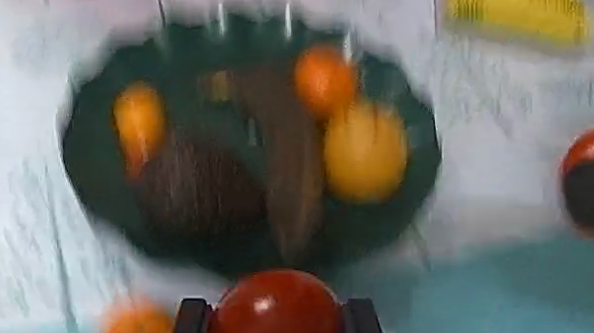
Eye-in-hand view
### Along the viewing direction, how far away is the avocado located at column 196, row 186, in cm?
I'd estimate 30.7 cm.

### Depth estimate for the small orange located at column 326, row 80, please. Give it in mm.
Estimated at 392 mm.

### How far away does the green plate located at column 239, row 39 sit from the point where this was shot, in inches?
Close to 17.8 in.

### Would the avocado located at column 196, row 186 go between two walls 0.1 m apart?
Yes.

